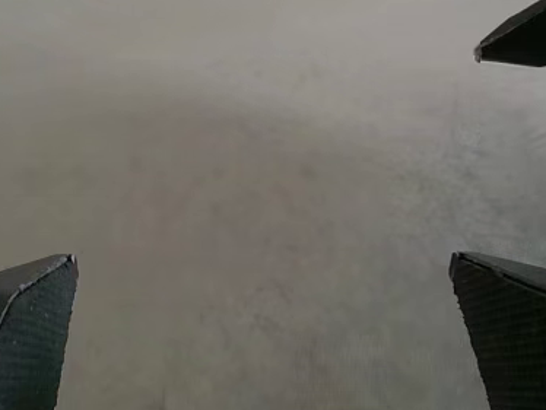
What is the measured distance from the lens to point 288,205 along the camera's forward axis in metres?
0.199

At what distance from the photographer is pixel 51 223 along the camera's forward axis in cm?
17.0

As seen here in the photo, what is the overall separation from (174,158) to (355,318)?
8.9 cm

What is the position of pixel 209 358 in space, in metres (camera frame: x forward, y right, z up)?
(0.143, -0.016, -0.039)

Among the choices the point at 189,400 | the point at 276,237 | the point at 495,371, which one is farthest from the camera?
the point at 276,237

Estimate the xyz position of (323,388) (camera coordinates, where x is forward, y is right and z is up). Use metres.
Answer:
(0.144, 0.012, -0.046)

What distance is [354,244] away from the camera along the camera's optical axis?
0.190 metres

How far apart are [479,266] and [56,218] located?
0.408ft

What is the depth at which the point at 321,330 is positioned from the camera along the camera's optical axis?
0.523 ft

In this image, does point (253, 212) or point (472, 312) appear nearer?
point (472, 312)

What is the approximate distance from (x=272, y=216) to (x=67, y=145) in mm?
79

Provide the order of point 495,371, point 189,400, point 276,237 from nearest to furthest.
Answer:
1. point 495,371
2. point 189,400
3. point 276,237

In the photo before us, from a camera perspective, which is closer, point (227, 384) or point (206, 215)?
point (227, 384)

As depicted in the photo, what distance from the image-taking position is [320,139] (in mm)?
238

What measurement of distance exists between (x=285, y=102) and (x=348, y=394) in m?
0.147

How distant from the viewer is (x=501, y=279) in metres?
0.091

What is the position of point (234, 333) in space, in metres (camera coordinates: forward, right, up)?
(0.152, -0.010, -0.034)

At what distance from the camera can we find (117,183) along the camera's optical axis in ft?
0.630

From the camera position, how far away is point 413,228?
203 millimetres

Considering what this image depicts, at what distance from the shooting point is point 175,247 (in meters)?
0.173

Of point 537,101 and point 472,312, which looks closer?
point 472,312

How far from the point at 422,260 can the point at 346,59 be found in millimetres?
152

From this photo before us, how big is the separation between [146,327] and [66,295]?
54 mm
